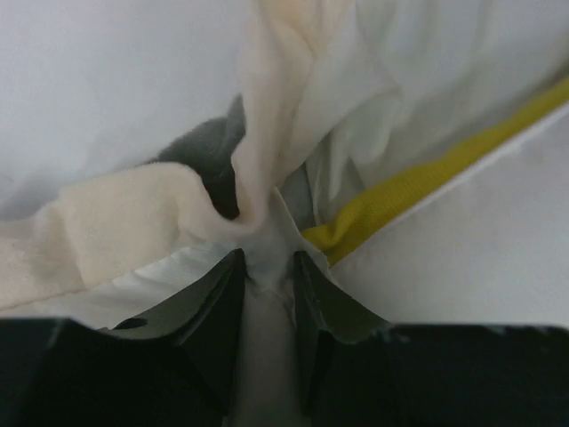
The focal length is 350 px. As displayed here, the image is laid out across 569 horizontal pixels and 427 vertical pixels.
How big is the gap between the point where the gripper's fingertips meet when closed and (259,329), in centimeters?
3.2

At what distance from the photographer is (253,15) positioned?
0.140 m

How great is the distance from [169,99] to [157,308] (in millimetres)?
108

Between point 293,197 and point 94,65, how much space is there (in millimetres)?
109

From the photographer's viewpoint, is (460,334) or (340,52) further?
(340,52)

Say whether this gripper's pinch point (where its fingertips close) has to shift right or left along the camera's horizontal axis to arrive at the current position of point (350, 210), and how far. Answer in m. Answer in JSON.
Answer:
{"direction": "right", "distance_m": 0.033}

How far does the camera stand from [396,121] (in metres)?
0.152

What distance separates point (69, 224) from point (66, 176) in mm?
31

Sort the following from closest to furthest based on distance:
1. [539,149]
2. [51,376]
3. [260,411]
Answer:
[51,376]
[260,411]
[539,149]

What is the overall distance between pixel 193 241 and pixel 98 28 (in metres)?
0.105

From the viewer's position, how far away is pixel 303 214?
0.513 ft

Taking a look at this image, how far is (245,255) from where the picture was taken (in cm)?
14.0

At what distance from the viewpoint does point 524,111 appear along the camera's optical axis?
0.150 metres

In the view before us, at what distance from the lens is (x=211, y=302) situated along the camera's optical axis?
0.291 ft

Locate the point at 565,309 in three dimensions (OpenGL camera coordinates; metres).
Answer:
(0.126, -0.041, -0.153)

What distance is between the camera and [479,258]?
15.4 centimetres

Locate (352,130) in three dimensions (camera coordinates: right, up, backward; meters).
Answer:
(0.030, 0.037, -0.149)

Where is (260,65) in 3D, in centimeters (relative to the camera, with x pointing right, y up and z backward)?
(-0.8, 5.7, -13.1)

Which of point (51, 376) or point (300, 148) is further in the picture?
point (300, 148)

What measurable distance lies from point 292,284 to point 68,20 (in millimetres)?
153

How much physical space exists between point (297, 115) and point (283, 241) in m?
0.051

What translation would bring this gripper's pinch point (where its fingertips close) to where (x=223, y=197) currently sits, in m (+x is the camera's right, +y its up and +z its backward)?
(-0.023, 0.027, -0.015)

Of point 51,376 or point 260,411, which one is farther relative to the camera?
point 260,411

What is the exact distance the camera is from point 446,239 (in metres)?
0.154

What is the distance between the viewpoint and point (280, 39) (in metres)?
0.137

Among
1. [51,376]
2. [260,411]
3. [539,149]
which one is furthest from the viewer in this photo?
[539,149]

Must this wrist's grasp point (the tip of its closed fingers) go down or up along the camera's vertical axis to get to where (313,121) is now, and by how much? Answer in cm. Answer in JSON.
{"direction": "up", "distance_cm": 5.6}
